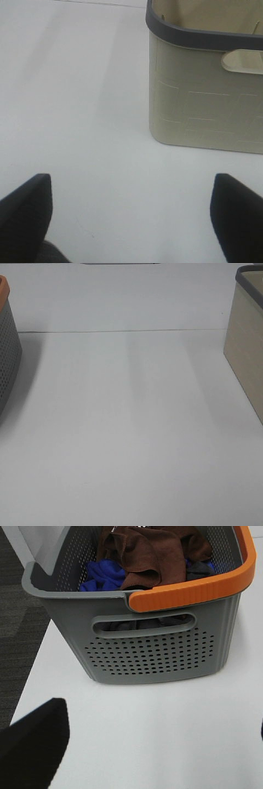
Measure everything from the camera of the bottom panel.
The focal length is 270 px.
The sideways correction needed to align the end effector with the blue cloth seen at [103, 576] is 10.3 centimetres left.
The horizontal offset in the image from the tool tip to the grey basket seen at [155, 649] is 0.9 centimetres left.
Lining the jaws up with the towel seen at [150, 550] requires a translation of 2.0 centimetres left and 5.9 centimetres up.
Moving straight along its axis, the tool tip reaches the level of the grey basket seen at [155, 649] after 22.6 centimetres.
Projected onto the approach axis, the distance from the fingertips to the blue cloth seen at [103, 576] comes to 38.9 centimetres.
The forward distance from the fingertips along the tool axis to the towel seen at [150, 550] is 37.6 centimetres.
